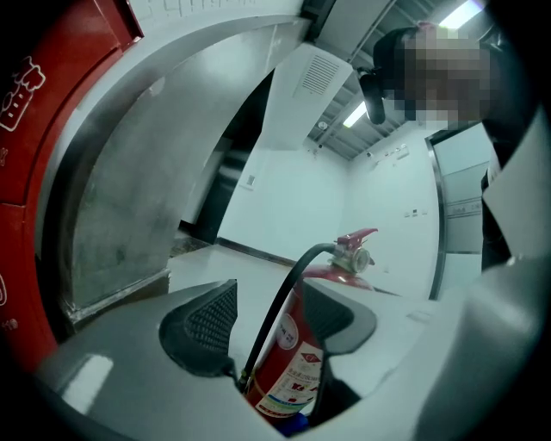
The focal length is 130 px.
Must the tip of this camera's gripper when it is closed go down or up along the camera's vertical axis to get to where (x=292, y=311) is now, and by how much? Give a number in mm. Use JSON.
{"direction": "down", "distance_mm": 74}

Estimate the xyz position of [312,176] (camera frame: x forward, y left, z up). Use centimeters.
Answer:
(295.4, -96.3, 100.4)

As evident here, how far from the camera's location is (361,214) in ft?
7.949

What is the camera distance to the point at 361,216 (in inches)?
94.76

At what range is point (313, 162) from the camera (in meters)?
3.019

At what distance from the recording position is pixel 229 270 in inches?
47.17

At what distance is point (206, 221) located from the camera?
231.5 cm

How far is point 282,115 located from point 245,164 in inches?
47.86

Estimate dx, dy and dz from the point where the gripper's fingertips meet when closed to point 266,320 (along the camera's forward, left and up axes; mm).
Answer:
(52, 16, -98)

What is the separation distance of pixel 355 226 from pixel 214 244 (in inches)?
113.18

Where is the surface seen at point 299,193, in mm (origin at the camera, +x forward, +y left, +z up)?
(2828, -609, 551)

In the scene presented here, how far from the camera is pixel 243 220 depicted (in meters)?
2.518

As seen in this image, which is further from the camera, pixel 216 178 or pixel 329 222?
pixel 329 222

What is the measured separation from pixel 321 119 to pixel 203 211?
3227mm

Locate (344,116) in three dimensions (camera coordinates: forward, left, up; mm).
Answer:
(2092, -1522, 2117)

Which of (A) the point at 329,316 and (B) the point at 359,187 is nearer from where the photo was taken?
(A) the point at 329,316

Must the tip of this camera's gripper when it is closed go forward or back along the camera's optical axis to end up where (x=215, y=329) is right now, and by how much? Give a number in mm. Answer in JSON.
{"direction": "back", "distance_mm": 36}

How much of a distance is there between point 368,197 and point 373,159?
990 mm

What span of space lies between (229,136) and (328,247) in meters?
3.876

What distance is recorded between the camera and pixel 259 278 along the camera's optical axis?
1291 mm

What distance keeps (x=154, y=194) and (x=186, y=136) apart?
0.193 meters

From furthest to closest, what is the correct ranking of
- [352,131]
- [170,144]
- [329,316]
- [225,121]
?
1. [352,131]
2. [225,121]
3. [170,144]
4. [329,316]

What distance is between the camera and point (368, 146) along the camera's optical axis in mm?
2619

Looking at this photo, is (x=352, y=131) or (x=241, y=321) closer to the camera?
(x=241, y=321)

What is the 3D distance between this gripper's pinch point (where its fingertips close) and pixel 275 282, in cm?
141.2

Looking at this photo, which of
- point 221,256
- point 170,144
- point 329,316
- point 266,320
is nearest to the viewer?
point 329,316

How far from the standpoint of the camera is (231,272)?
1.174 meters
